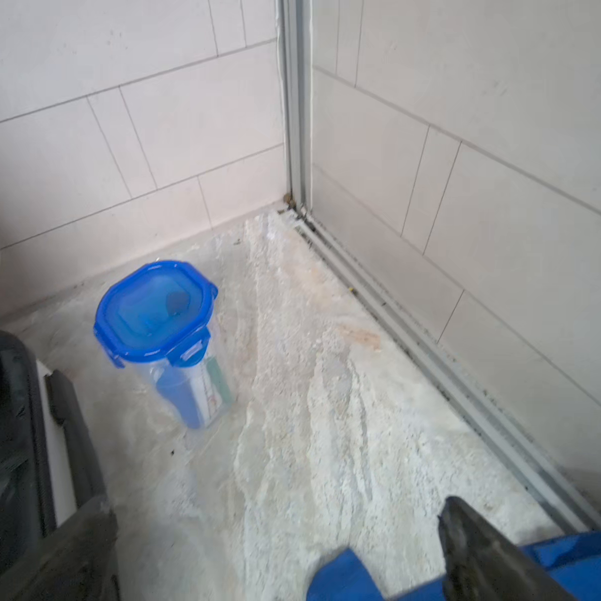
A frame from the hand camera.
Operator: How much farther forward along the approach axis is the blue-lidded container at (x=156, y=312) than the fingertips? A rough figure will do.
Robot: 6 in
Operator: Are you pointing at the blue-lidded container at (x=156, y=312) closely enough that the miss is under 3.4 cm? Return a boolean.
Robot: False
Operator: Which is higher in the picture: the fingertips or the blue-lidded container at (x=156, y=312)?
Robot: The blue-lidded container at (x=156, y=312)
